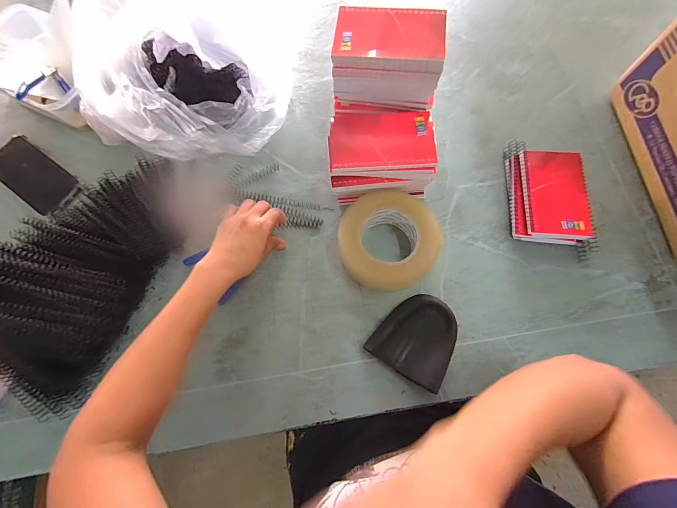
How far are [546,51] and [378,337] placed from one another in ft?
1.87

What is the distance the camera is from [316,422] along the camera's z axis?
406 millimetres

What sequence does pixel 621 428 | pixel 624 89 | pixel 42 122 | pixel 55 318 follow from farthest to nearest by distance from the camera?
pixel 42 122 → pixel 624 89 → pixel 55 318 → pixel 621 428

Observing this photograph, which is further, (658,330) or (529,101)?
(529,101)

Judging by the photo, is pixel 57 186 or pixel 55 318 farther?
pixel 57 186

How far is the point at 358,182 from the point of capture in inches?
16.31

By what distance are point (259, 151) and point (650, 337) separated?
617mm

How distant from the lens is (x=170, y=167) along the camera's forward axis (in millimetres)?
511

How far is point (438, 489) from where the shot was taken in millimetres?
168

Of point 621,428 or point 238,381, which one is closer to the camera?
point 621,428

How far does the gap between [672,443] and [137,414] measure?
1.413ft

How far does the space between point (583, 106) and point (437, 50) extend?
1.066 feet

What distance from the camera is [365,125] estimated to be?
41.4cm

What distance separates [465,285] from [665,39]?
1.384 ft

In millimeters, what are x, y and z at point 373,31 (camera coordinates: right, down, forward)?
(42, -264, 378)

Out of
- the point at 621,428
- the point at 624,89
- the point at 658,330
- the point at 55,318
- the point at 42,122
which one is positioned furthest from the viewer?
the point at 42,122

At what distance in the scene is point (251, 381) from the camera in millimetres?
424

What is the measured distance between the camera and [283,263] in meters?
0.46

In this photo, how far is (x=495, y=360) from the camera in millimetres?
417

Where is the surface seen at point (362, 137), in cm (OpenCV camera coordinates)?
(3.0, -14.8, 40.5)

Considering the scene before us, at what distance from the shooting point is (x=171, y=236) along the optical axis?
471mm

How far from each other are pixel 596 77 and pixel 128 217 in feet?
2.55

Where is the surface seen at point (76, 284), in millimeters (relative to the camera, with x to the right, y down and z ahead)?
(-313, 36, 380)
